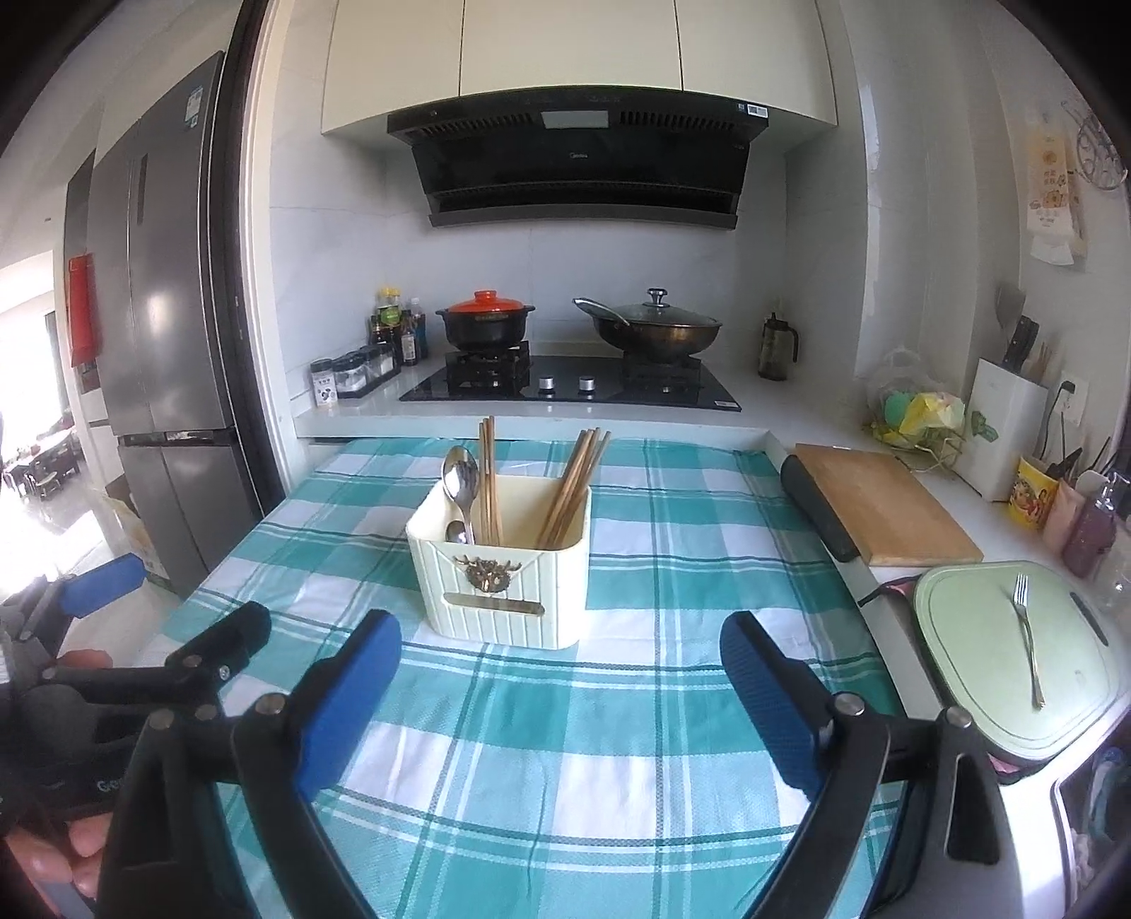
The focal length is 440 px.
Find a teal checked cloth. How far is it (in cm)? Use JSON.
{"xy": [602, 777], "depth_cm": 28.6}
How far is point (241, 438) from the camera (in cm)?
83.2
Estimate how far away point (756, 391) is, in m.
0.987
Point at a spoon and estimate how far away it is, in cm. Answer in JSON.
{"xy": [461, 470], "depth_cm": 45.0}
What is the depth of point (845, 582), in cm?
45.7
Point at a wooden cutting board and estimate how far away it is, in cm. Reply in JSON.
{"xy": [897, 524], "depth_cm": 43.5}
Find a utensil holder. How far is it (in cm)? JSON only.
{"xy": [520, 594], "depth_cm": 37.3}
